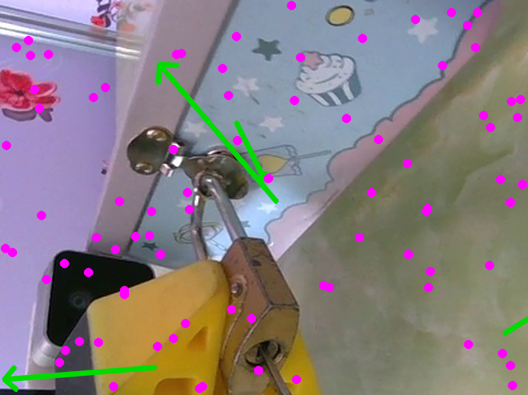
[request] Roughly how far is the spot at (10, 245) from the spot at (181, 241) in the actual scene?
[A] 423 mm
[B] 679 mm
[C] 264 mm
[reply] [B] 679 mm
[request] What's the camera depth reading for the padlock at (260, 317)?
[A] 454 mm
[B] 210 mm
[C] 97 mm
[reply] [C] 97 mm
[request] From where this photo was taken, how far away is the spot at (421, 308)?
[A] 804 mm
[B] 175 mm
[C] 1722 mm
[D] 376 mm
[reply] [B] 175 mm
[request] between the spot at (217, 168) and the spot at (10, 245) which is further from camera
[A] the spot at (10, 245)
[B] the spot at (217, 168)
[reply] [A] the spot at (10, 245)
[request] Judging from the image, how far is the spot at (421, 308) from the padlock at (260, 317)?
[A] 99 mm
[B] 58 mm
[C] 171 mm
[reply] [A] 99 mm
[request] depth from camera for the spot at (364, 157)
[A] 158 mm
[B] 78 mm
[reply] [A] 158 mm
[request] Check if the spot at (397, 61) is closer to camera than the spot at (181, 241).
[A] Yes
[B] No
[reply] [A] Yes
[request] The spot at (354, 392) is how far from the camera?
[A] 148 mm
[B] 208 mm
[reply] [B] 208 mm
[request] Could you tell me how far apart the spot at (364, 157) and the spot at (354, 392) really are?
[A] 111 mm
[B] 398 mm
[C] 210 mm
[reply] [A] 111 mm
